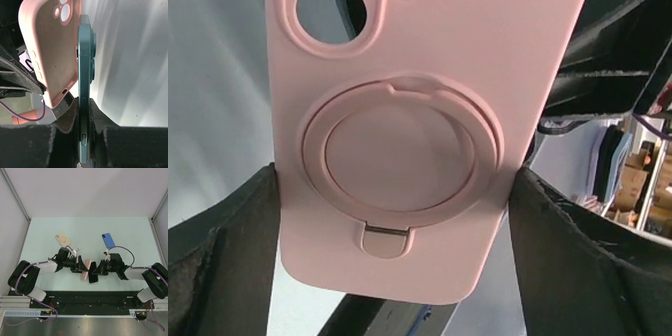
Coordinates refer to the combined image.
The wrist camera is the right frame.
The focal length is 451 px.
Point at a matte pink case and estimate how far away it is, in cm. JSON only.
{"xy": [481, 4], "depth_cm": 10.5}
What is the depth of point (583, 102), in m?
0.203
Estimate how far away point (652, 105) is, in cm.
19.3
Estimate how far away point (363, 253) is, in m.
0.153
